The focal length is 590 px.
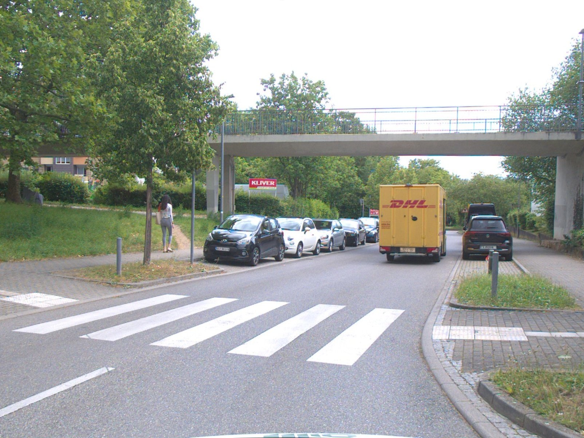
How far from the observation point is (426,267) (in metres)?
19.0

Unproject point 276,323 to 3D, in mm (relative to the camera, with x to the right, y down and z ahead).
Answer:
(-220, 1383, 8191)

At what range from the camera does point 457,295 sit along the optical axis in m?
10.6

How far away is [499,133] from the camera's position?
92.7ft

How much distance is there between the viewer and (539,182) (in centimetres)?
3865

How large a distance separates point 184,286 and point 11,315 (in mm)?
4506

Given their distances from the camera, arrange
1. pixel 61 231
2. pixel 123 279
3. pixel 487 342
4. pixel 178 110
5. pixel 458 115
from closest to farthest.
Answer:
pixel 487 342, pixel 123 279, pixel 178 110, pixel 61 231, pixel 458 115

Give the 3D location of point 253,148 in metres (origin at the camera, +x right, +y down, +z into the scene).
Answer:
(-2.04, -3.56, 31.19)

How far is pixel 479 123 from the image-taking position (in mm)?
33922

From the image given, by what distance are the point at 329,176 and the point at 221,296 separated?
39.5 meters

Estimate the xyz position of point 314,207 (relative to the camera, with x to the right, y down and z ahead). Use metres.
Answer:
(1.90, -0.92, 50.44)

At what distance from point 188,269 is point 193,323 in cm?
664

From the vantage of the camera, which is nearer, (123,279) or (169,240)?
(123,279)

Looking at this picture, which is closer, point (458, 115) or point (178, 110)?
point (178, 110)

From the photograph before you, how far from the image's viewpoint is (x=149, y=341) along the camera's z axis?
685cm

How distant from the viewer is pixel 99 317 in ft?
27.2

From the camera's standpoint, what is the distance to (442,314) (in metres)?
8.99

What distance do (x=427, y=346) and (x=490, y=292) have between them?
3878mm

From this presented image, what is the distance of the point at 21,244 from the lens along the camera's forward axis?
1520 centimetres

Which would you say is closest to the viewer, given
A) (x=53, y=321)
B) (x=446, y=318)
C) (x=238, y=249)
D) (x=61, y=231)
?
(x=53, y=321)

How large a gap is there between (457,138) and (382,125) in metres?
7.01

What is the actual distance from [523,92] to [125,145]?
30.2m

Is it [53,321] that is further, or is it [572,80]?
[572,80]
